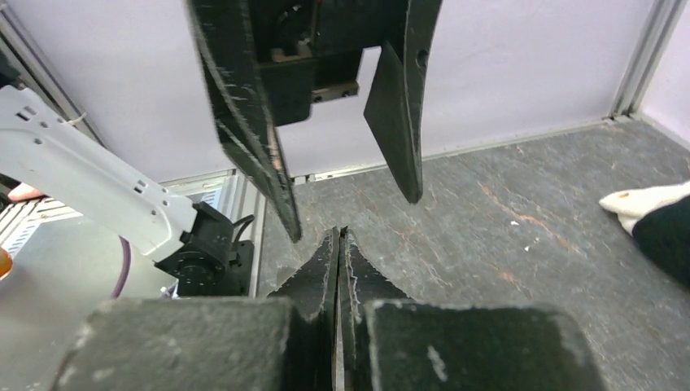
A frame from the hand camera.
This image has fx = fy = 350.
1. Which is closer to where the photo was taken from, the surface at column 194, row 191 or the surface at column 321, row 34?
Comparing how far the surface at column 194, row 191 and the surface at column 321, row 34 are from the camera, the nearer is the surface at column 321, row 34.
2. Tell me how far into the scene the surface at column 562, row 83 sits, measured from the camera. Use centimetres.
The distance from the camera to the surface at column 562, row 83 is 66.3 cm.
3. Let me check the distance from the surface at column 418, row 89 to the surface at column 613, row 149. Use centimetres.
The actual distance between the surface at column 418, row 89 and the surface at column 613, row 149 is close to 57.9 cm.
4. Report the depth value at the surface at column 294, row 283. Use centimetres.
In this image, the depth of the surface at column 294, row 283 is roughly 8.7 cm.
